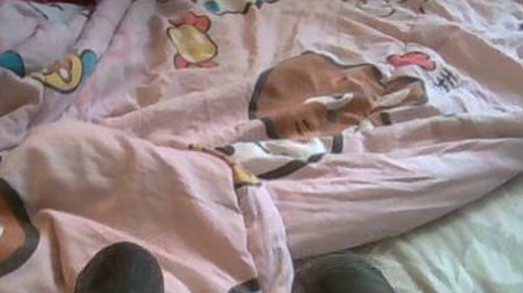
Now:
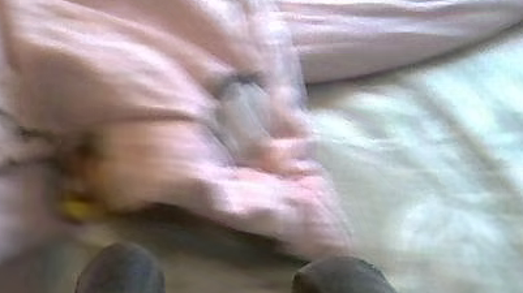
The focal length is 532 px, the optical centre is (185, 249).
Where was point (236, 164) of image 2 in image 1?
out of view
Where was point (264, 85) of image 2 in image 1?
[260, 288]
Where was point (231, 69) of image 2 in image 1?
[233, 282]
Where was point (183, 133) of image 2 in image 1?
out of view
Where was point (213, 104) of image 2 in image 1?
out of view
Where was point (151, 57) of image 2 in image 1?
[168, 283]
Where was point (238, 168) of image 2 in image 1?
out of view
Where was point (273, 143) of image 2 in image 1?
out of view
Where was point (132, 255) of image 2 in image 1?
on the gripper
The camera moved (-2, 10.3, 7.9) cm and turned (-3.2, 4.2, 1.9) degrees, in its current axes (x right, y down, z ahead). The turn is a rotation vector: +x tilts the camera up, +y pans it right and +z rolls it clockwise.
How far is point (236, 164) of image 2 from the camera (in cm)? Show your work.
Match in image 1: out of view, so can't triangulate
Estimated depth ≈ 27.3 cm
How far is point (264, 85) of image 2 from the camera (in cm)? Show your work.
Match in image 1: (260, 288)
Lens distortion: small
Without the rotation = (260, 288) rotated by (3.2, -4.2, -1.9) degrees = (221, 256)
Parallax in y = 256 - 85 = 171 px
Pixels from centre = 256 - 249 = 7 px
Depth = (focal length × move down - pixels from centre × move ahead) / parallax = (532 × 10.3 - 7 × 7.9) / 171 = (5479.6 - 55.3) / 171 = 5424.3 / 171 = 31.7 cm
